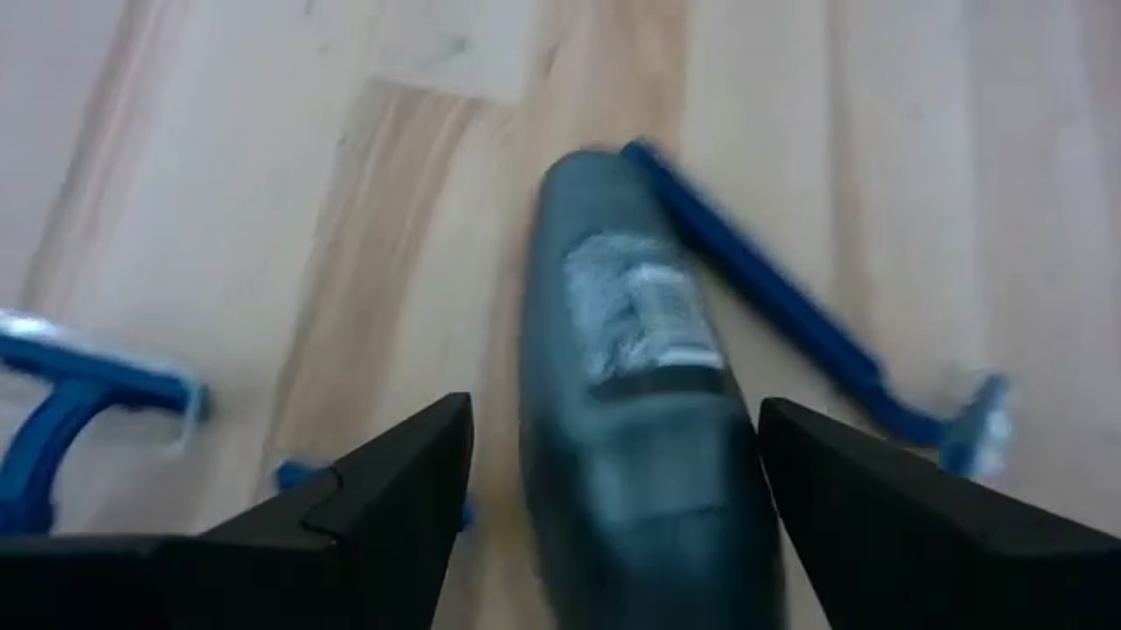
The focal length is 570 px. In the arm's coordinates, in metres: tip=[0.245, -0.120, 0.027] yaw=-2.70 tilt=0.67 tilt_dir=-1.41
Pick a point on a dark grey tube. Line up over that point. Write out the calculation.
Dark grey tube: at (640, 403)
Spot straight below the gripper: (617, 419)
Error right in the picture: about 0.000 m
Error up in the picture: about 0.001 m
Picture right, in the arm's axes = (cos(yaw), sin(yaw)) = (cos(-2.70), sin(-2.70)) = (-0.904, -0.427)
Picture up, in the arm's axes = (-sin(yaw), cos(yaw)) = (0.427, -0.904)
Move = error right * picture right + error up * picture up = 0.000 * (-0.904, -0.427) + 0.001 * (0.427, -0.904) = (0.000, -0.001) m
New position = tip + move = (0.245, -0.120) + (0.000, -0.001) = (0.245, -0.121) m
Length of the move = sqrt(0.000^2 + (-0.001)^2) = 0.001 m
Lined up already (within 0.02 m)? 0.001 < 0.02, so yes
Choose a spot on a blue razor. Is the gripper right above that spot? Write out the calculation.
Blue razor: at (820, 331)
Spot straight below the gripper: (617, 419)
Error right in the picture: about 0.057 m
Error up in the picture: about 0.024 m
Picture right, in the arm's axes = (cos(yaw), sin(yaw)) = (cos(-2.70), sin(-2.70)) = (-0.904, -0.427)
Picture up, in the arm's axes = (-sin(yaw), cos(yaw)) = (0.427, -0.904)
Move = error right * picture right + error up * picture up = 0.057 * (-0.904, -0.427) + 0.024 * (0.427, -0.904) = (-0.041, -0.046) m
New position = tip + move = (0.245, -0.120) + (-0.041, -0.046) = (0.204, -0.166) m
Length of the move = sqrt((-0.041)^2 + (-0.046)^2) = 0.062 m
Lined up (within 0.02 m)? 0.062 >= 0.02, so no
